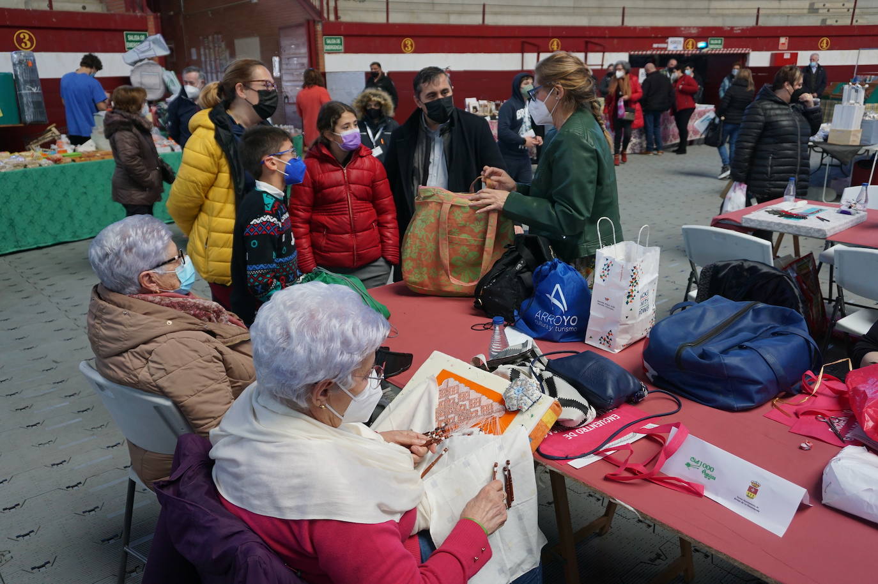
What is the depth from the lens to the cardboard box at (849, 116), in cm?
650.8
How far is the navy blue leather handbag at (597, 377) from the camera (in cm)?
184.2
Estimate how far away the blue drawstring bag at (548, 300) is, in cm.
223.6
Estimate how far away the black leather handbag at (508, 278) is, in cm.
242.6
